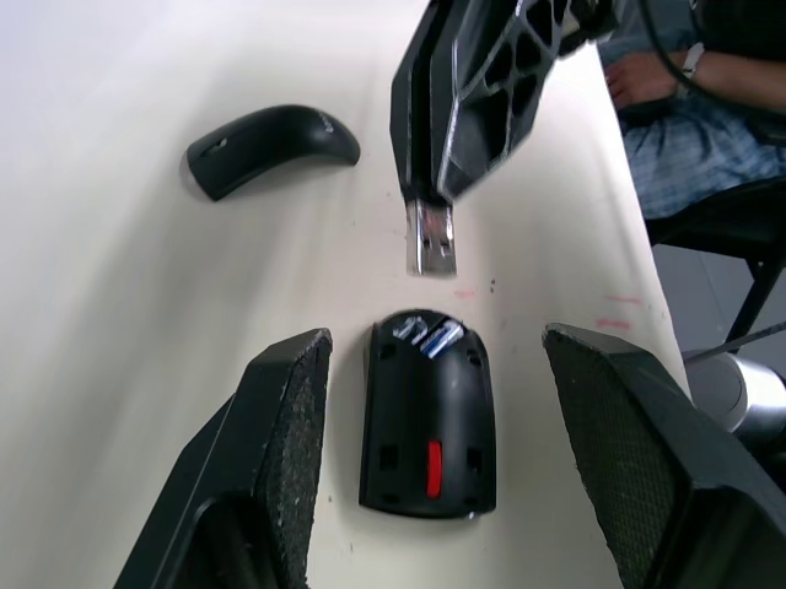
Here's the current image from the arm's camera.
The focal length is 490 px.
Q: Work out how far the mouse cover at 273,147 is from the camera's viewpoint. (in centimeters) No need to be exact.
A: 30 centimeters
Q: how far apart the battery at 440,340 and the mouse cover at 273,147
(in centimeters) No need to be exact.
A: 17 centimeters
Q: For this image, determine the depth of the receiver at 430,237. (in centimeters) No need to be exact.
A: 9 centimeters
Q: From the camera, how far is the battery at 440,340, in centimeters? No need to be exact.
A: 22 centimeters
